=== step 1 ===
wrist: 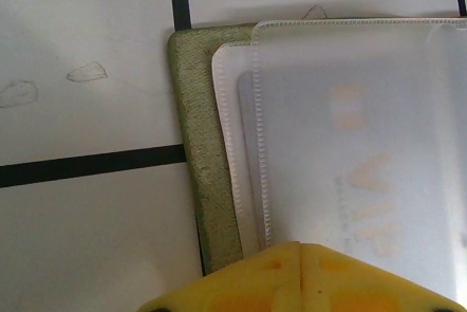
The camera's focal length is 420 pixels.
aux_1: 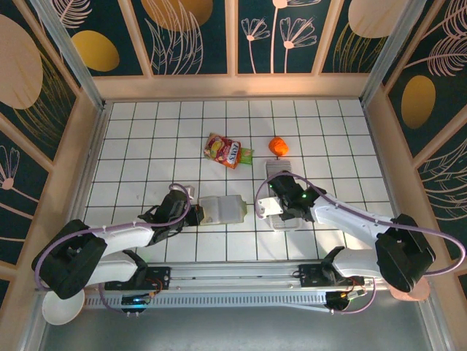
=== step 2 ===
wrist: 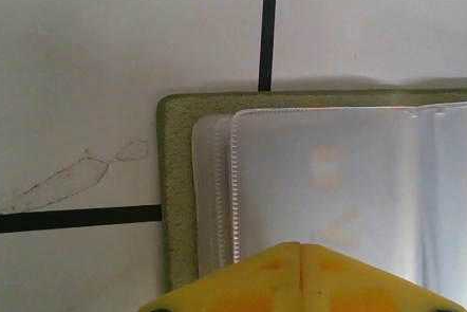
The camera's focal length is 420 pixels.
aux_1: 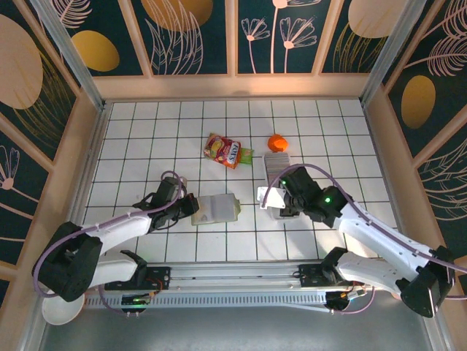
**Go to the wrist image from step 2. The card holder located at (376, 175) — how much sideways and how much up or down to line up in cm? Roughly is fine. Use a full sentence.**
Along its own axes, the gripper should go toward the card holder located at (376, 175) by 2 centimeters to the right and 0 centimeters up.

